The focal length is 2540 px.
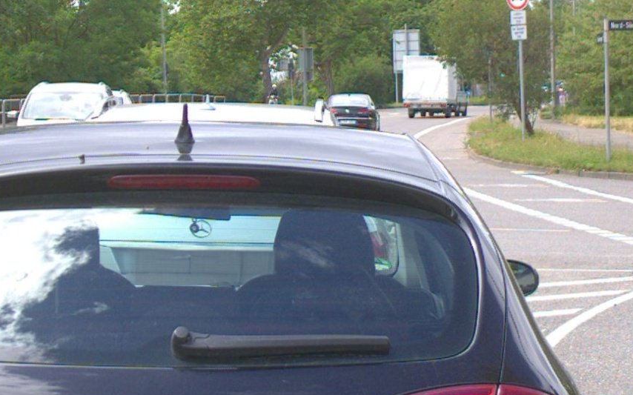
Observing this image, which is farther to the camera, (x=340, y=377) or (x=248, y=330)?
(x=248, y=330)

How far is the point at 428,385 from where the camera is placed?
453 cm

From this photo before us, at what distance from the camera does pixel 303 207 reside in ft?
15.9

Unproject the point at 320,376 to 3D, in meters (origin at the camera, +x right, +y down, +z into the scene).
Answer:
(0.01, 0.33, 4.71)

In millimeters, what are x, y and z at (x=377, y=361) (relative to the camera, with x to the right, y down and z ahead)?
(122, 324, 5089)

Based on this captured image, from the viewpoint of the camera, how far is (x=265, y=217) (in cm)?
490

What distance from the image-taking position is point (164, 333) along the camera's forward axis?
522cm

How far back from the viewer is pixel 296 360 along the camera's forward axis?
5.18m

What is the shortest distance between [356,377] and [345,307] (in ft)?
4.01

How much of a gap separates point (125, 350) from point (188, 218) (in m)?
0.39

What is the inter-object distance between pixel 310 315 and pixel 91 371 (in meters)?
0.53

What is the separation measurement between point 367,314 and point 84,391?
930mm

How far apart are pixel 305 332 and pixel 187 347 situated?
29 centimetres

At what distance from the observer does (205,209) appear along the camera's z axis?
4962 millimetres

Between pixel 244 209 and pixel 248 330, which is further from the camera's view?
pixel 248 330

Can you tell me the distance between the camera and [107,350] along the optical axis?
5.14m

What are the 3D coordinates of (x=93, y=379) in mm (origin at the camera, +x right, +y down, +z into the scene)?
(-433, 353, 4939)

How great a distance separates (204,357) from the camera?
5.06 meters

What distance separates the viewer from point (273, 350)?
17.6 ft

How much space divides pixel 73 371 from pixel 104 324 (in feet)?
1.05
